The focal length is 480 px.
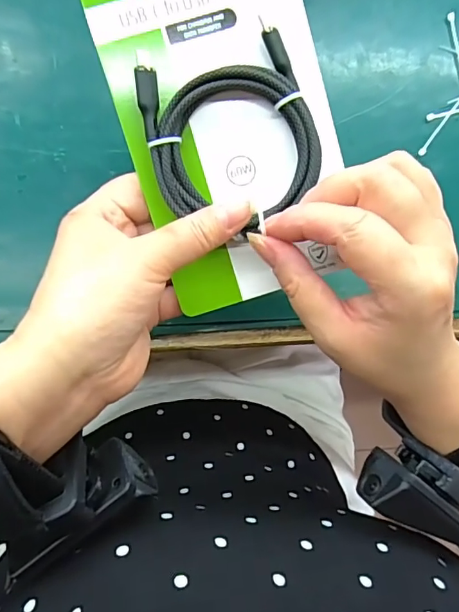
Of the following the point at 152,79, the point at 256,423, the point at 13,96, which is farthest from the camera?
the point at 256,423

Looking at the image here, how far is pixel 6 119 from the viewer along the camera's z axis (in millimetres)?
302

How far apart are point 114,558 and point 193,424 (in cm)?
17.7

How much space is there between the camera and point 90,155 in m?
0.31

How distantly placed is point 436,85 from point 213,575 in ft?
1.15

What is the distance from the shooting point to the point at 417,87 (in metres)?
0.35

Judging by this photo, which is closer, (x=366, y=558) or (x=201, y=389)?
(x=366, y=558)

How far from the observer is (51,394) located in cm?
19.2

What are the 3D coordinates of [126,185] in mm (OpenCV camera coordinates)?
(-50, -59, 237)

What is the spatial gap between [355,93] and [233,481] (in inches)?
10.96

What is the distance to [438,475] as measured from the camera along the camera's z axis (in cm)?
25.1

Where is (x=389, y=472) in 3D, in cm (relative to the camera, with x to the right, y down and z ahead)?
(8.4, 8.7, 25.4)

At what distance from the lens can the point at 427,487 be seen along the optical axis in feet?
0.81

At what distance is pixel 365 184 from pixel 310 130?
0.05 meters

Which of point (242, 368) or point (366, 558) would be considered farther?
point (242, 368)

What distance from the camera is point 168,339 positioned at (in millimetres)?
311

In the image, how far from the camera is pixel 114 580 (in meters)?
0.21

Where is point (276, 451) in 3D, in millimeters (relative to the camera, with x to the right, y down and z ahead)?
(38, 118, 392)

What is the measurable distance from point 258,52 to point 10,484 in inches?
8.63

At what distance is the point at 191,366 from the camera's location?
49.0 cm

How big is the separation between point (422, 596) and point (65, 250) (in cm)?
23.1

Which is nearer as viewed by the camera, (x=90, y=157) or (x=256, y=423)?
(x=90, y=157)

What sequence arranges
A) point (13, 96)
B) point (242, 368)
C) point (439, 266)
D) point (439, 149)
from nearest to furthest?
point (439, 266) → point (13, 96) → point (439, 149) → point (242, 368)
